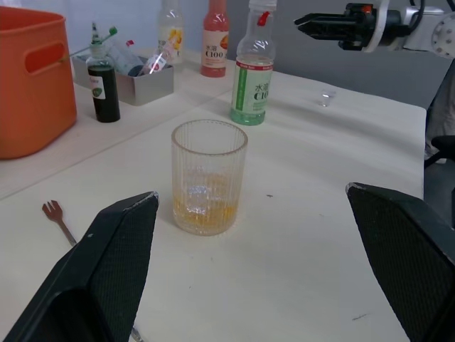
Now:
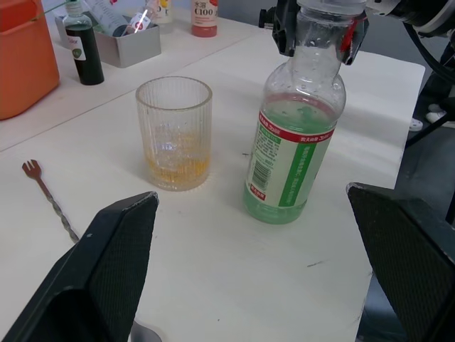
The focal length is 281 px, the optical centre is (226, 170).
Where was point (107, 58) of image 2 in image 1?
[124, 96]
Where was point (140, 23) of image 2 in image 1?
[156, 63]
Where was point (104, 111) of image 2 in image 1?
[122, 149]
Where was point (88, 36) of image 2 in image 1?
[109, 76]
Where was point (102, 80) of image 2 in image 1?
[118, 118]
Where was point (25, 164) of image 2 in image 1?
[45, 205]
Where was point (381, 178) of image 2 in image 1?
hidden
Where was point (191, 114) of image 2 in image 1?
[228, 159]
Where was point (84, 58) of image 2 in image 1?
[103, 97]
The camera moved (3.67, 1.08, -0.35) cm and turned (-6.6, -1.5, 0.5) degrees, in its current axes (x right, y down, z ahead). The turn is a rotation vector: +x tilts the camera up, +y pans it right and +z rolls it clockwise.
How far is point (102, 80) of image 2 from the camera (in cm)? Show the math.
Same point in image 1: (118, 118)
Lens distortion: small
Corrected for the turn = (118, 118) rotated by (6.6, 1.5, -0.5) degrees = (123, 85)
Disparity in x = 123 − 102 = 21 px
Pixels from centre = 123 − 226 = -103 px
Depth = (focal length × move right − pixels from centre × move ahead) ÷ disparity = (281 × 3.67 − (-103) × (-0.35)) ÷ 21 = (1031.27 − 36.05) ÷ 21 = 995.22 ÷ 21 = 47.4 cm
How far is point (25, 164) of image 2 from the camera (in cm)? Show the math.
Same point in image 1: (45, 205)
Lens distortion: small
Corrected for the turn = (45, 205) rotated by (6.6, 1.5, -0.5) degrees = (57, 174)
Disparity in x = 57 − 25 = 32 px
Pixels from centre = 57 − 226 = -169 px
Depth = (focal length × move right − pixels from centre × move ahead) ÷ disparity = (281 × 3.67 − (-169) × (-0.35)) ÷ 32 = (1031.27 − 59.15) ÷ 32 = 972.12 ÷ 32 = 30.4 cm
